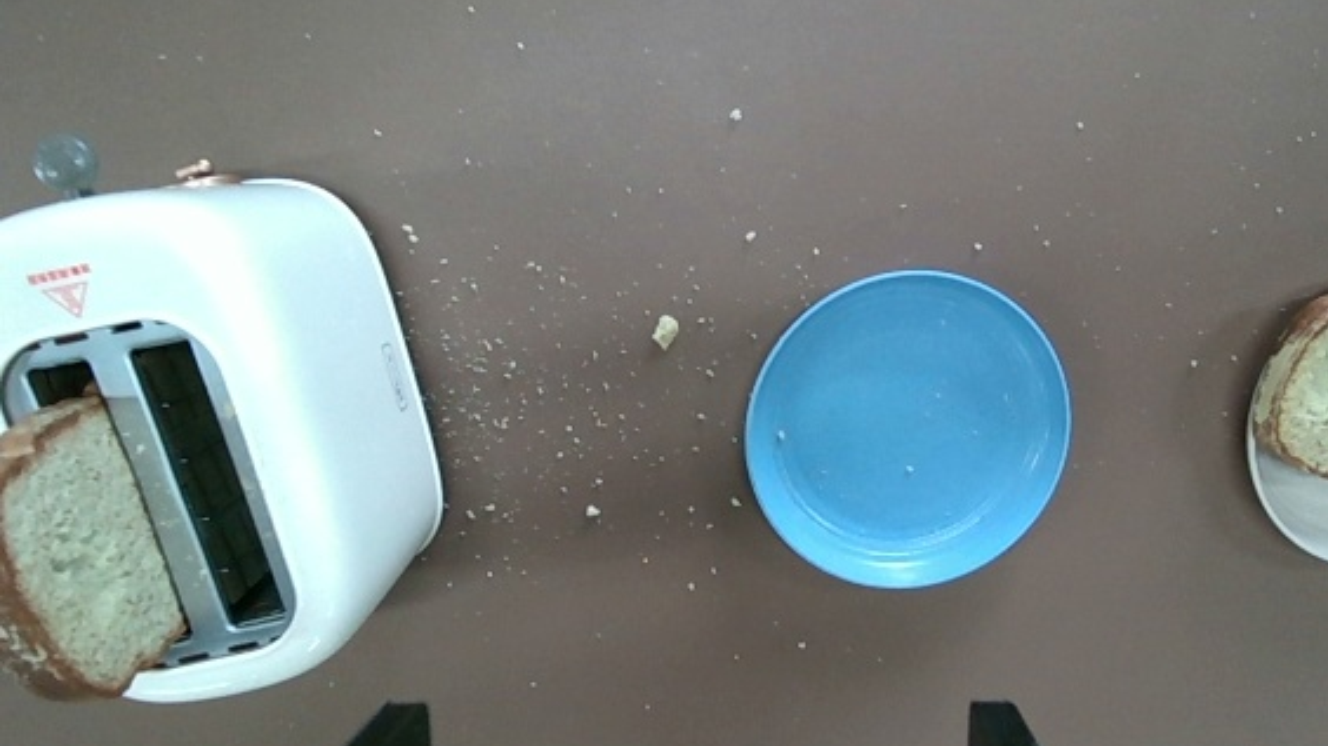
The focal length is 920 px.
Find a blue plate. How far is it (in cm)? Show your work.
Position in the image: (907, 436)
Endpoints: (791, 545), (1024, 313)
Size in the image = sqrt((1024 - 791)^2 + (545 - 313)^2) = 329 px
Actual size ≈ 19.7 cm
Depth = focal length * actual size / size in the image = 920 * 19.7 / 329 = 55.1 cm
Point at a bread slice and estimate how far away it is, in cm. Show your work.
Position in the image: (90, 613)
Endpoints: (93, 398), (93, 695)
Size in the image = 695 - 398 = 297 px
Actual size ≈ 11.6 cm
Depth = focal length * actual size / size in the image = 920 * 11.6 / 297 = 35.9 cm
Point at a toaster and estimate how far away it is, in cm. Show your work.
Position in the image: (222, 302)
Endpoints: (149, 191), (289, 679)
Size in the image = sqrt((289 - 149)^2 + (679 - 191)^2) = 508 px
Actual size ≈ 21.7 cm
Depth = focal length * actual size / size in the image = 920 * 21.7 / 508 = 39.3 cm
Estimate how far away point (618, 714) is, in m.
0.599
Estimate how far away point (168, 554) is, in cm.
39.0
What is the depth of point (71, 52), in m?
0.486
